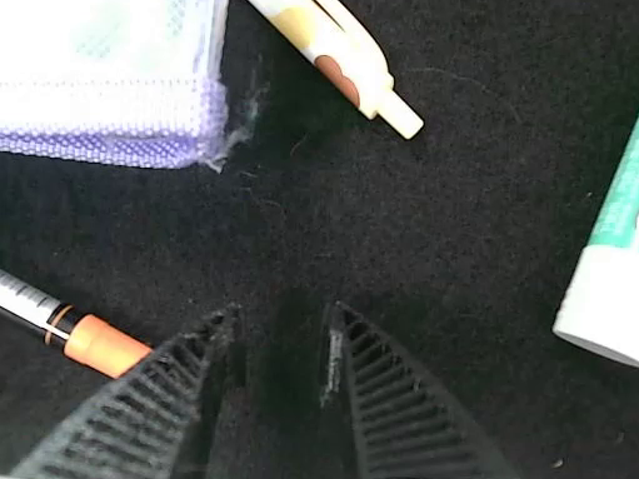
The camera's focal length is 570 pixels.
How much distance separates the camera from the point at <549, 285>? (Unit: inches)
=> 5.7 inches.
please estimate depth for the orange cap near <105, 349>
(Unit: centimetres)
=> 13.0 centimetres.
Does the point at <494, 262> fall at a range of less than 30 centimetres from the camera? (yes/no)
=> Yes.
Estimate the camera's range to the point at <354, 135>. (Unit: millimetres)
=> 146 millimetres.
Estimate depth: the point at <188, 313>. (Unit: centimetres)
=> 14.2 centimetres.
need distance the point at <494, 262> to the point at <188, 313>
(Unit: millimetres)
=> 78 millimetres.
